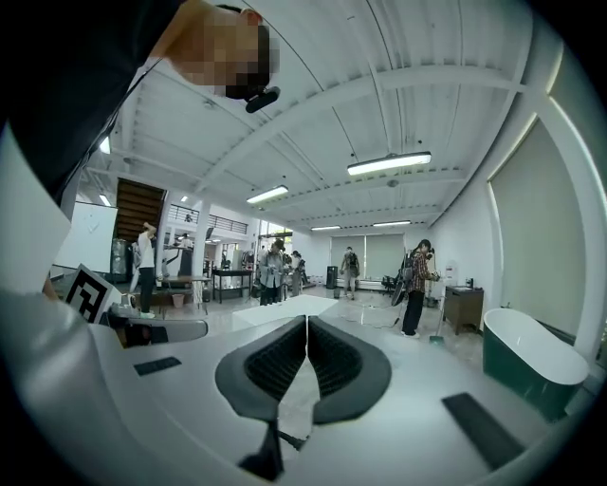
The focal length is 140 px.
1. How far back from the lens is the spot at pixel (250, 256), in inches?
211.5
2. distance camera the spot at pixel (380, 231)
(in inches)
192.4
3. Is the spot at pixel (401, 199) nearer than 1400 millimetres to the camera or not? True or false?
False
